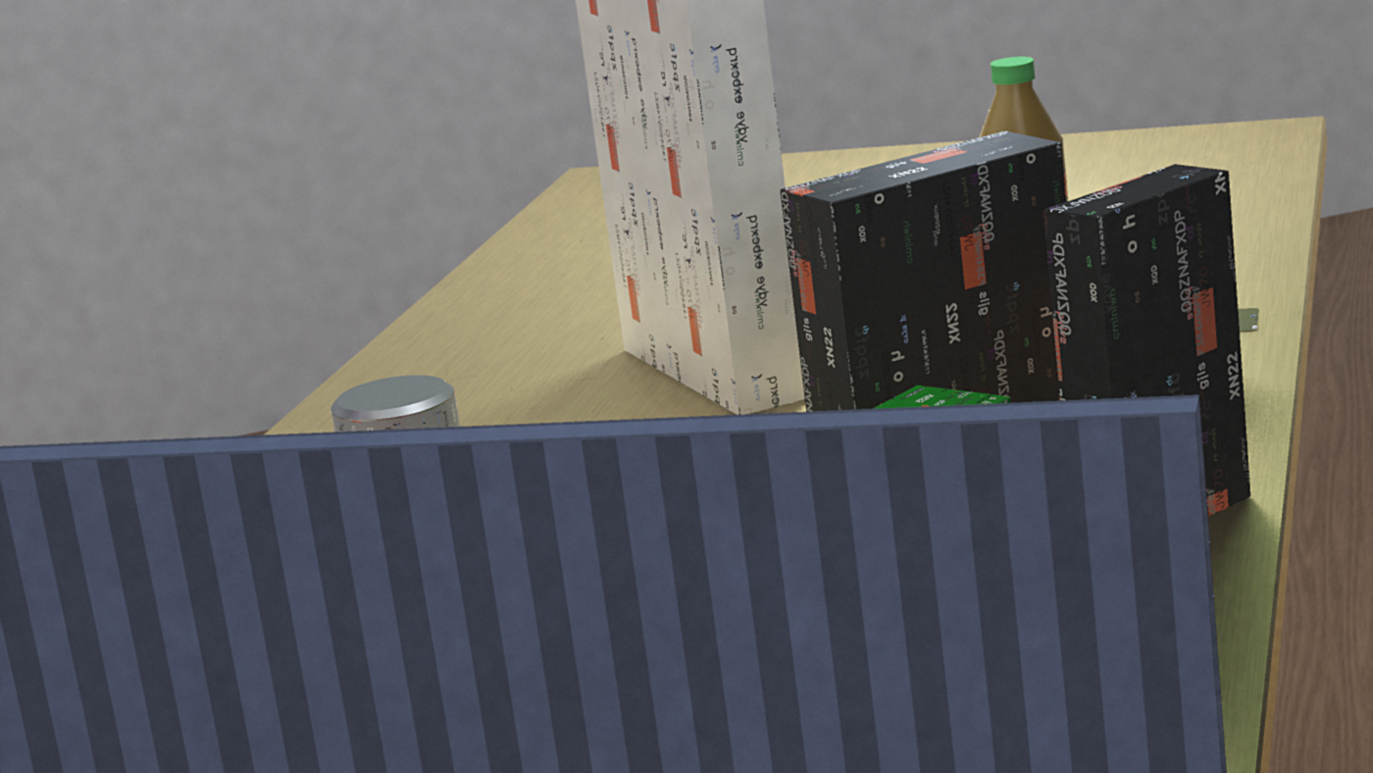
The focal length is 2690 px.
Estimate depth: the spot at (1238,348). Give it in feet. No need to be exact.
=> 5 ft
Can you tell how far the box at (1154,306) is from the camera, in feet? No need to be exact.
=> 5 ft
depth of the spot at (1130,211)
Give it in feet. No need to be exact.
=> 5 ft
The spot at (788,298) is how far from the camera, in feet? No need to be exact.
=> 6 ft
